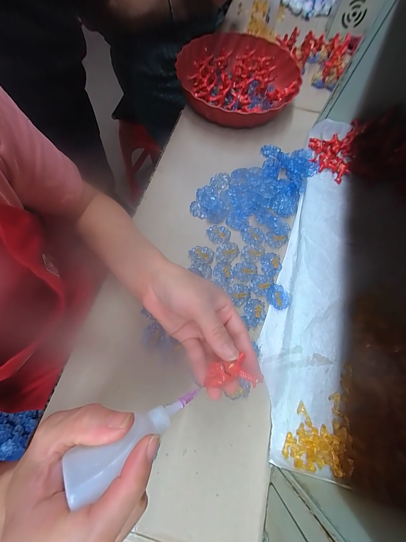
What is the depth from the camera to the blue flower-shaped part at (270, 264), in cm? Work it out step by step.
Edges: (271, 252), (271, 276)
Physical span across the view ~ 3.8 cm
Span in the image = 276 - 252 = 24 px
Focal length ~ 210 px
Distance = focal length * physical span / span in the image = 210 * 3.8 / 24 = 33.2 cm
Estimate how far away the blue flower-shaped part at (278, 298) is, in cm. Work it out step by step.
Edges: (278, 284), (278, 310)
Physical span across the view ~ 3.7 cm
Span in the image = 310 - 284 = 26 px
Distance = focal length * physical span / span in the image = 210 * 3.7 / 26 = 29.9 cm
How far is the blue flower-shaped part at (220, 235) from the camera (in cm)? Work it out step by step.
Edges: (206, 234), (230, 234)
Physical span across the view ~ 3.9 cm
Span in the image = 230 - 206 = 24 px
Distance = focal length * physical span / span in the image = 210 * 3.9 / 24 = 34.1 cm
